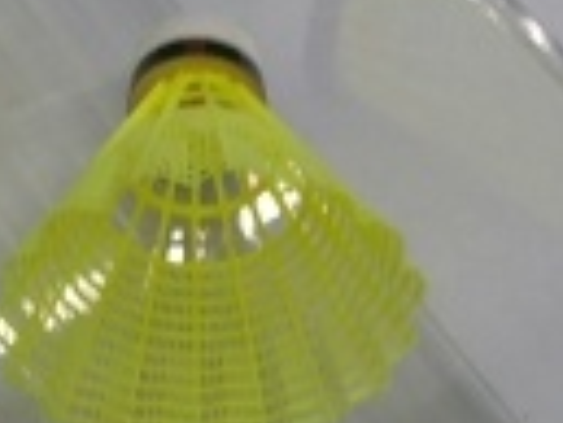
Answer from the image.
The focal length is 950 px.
(1) More than 21 in between the camera and the spot at 490,115?
Solution: no
(2) Find the distance between the spot at 538,63 and the spot at 346,19. Give it in inches.
Solution: 1.9 in
(3) Give me the direct distance from the spot at 220,285 to the spot at 163,159. Give it in inches.
Solution: 1.0 in
(4) Which of the spot at 355,85 and the spot at 220,285 is the camera farther from?
Solution: the spot at 355,85
(5) What's the depth to the spot at 346,19 in inches?
Solution: 9.1 in
